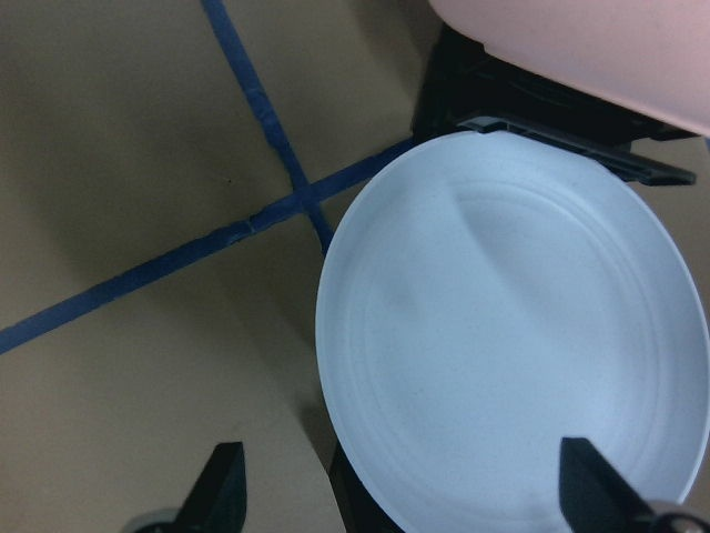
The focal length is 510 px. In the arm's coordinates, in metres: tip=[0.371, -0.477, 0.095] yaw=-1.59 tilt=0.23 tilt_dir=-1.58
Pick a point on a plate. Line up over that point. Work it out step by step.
Plate: pixel (508, 302)
Where the gripper would land: (349, 380)
Error right in the picture ≈ 0.085 m
Error up in the picture ≈ 0.030 m
Picture right, in the arm's axes = (cos(yaw), sin(yaw)) = (cos(-1.59), sin(-1.59)) = (-0.019, -1.000)
Picture up, in the arm's axes = (-sin(yaw), cos(yaw)) = (1.000, -0.019)
Move = error right · picture right + error up · picture up = 0.085 · (-0.019, -1.000) + 0.030 · (1.000, -0.019) = (0.028, -0.086) m
Goal = tip + move = (0.371, -0.477) + (0.028, -0.086) = (0.399, -0.563) m
Length of the move = √(0.028² + (-0.086)²) = 0.090 m
Lined up before the move (within 0.02 m)? 0.090 ≥ 0.02, so no
